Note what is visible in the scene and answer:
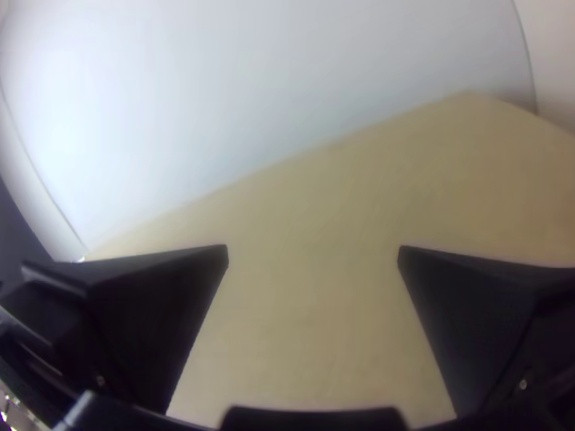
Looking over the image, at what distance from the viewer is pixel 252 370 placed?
0.208 m

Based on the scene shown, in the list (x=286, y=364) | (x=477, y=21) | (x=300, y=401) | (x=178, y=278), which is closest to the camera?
(x=178, y=278)

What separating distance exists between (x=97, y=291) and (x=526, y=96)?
0.894m

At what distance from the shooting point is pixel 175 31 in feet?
1.709

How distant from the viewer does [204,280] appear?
0.305 ft

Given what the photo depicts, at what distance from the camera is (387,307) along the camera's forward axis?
7.78 inches

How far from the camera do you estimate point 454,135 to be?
0.333 m

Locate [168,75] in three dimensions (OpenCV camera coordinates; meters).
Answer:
(-0.314, -0.345, 0.588)

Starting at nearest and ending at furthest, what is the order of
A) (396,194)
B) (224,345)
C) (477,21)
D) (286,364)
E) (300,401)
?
(300,401)
(286,364)
(224,345)
(396,194)
(477,21)

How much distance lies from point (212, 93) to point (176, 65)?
4.99 inches

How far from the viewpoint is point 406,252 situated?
0.320 ft

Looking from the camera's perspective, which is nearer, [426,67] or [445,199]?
[445,199]

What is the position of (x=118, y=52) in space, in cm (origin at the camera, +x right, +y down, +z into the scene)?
(-49.4, -43.2, 56.0)

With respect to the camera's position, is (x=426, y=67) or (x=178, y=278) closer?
(x=178, y=278)

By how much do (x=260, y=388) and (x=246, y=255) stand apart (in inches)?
7.46

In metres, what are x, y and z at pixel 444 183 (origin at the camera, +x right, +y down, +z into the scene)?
(0.176, -0.033, 0.271)

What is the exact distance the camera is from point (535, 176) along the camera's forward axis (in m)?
0.194

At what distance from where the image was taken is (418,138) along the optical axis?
378 millimetres

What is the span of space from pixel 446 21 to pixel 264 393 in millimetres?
740

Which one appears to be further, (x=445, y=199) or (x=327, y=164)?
(x=327, y=164)

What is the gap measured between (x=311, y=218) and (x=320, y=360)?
19.7cm

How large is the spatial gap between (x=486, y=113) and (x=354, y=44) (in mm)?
329

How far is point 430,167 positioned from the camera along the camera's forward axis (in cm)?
30.8
